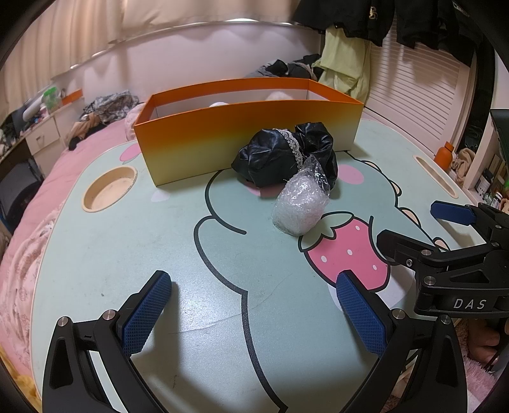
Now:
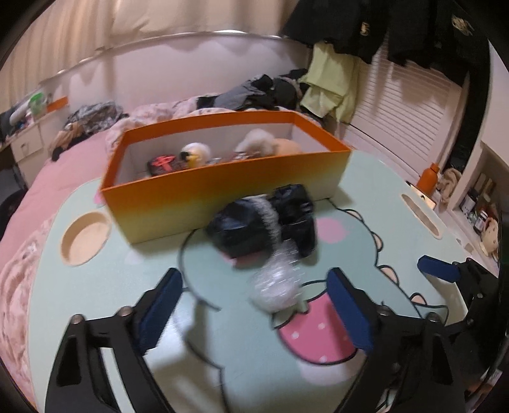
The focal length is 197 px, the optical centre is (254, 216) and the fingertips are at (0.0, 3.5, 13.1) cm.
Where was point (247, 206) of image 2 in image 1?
[272, 133]
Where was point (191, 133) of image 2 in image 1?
[215, 95]
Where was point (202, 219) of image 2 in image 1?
[228, 158]
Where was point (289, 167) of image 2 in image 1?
[308, 111]
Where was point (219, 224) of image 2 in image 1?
[245, 153]
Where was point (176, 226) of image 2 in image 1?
[203, 165]
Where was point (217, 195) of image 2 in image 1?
[243, 133]
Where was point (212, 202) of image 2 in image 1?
[237, 140]
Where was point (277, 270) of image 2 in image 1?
[303, 182]
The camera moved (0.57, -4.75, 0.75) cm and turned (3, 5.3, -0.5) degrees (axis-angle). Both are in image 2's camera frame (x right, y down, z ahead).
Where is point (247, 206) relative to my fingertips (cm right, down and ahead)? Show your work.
Same point in image 1: (272, 133)
Lens distortion: too large to triangulate
Estimated depth ≈ 13.2 cm
Right of the camera = (x − centre x) × depth ÷ focal length = (247 − 254) × 13.2 ÷ 197 = -0.5 cm
Down from the camera = (y − centre y) × depth ÷ focal length = (206 − 216) × 13.2 ÷ 197 = -0.7 cm
Offset = (right, down, depth) − fingertips = (-0.5, -0.7, 13.2) − (0.0, 3.5, 13.1) = (-0.5, -4.2, 0.1) cm
If I closed now, would that point be between the fingertips? no
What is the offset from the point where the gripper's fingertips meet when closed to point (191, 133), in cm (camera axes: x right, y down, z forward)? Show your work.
Same point in image 1: (215, 95)
Lens distortion: too large to triangulate
Estimated depth ≈ 22.6 cm
Right of the camera ≈ -8.1 cm
Down from the camera ≈ -10.6 cm
Offset = (right, down, depth) − fingertips = (-8.1, -10.6, 22.6) − (0.0, 3.5, 13.1) = (-8.1, -14.1, 9.5) cm
If I closed now, would that point be between the fingertips? no
